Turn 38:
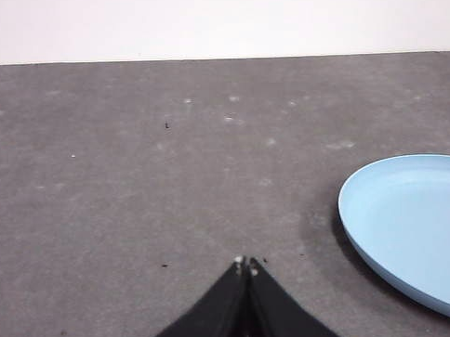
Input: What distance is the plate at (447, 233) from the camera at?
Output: Around 321 millimetres
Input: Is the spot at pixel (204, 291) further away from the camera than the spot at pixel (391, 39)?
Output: No
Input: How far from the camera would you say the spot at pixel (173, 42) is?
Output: Around 733 millimetres
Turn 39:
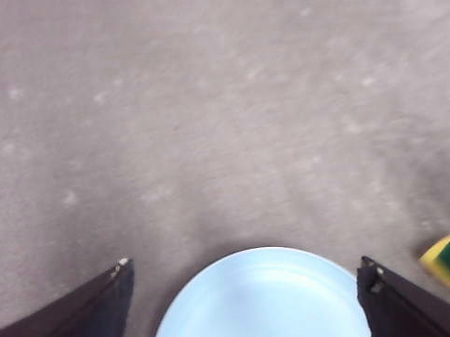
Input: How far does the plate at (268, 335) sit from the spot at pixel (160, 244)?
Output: Around 122 millimetres
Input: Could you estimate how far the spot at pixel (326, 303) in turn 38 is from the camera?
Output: Around 268 millimetres
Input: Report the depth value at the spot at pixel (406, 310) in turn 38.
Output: Around 262 millimetres
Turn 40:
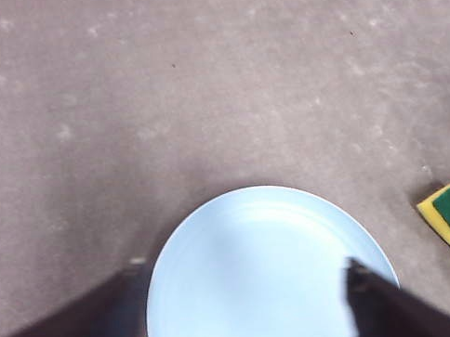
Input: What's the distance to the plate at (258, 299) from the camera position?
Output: Around 332 millimetres
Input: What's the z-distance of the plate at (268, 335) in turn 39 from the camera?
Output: Around 337 millimetres
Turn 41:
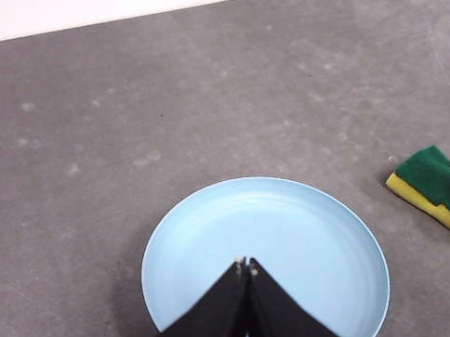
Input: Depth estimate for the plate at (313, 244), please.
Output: Around 382 millimetres
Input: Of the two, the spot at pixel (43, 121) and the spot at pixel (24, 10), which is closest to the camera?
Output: The spot at pixel (43, 121)
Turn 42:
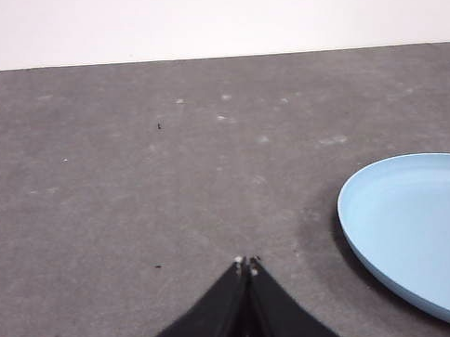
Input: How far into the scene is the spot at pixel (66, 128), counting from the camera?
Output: Around 511 millimetres
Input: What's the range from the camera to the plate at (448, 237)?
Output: Around 310 millimetres
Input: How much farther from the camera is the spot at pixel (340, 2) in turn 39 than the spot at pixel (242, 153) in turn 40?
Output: 252 millimetres
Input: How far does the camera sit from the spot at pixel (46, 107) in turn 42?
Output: Around 570 millimetres
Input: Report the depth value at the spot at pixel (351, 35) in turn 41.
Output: Around 714 millimetres
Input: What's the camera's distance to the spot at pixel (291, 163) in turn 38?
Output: Around 431 millimetres
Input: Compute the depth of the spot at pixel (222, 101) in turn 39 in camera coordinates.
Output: Around 498 millimetres
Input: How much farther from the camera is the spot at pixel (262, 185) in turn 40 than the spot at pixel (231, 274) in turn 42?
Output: 278 millimetres
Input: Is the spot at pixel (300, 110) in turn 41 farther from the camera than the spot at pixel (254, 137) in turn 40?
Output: Yes
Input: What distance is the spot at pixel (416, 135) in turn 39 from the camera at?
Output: Around 514 millimetres
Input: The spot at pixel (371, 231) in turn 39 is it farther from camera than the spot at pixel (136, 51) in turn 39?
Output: No
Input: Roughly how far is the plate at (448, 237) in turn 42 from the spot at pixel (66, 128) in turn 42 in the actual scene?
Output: Around 419 millimetres
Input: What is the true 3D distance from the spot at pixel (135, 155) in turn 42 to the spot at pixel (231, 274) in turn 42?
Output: Around 349 millimetres
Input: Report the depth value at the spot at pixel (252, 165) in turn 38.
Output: Around 427 millimetres
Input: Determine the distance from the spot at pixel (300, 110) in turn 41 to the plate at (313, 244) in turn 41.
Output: Around 223 millimetres
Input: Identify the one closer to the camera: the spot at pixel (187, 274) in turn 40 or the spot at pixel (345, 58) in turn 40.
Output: The spot at pixel (187, 274) in turn 40
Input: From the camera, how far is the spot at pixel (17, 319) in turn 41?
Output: Around 334 millimetres
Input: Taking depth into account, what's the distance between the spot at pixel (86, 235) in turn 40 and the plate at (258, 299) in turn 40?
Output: Around 146 millimetres
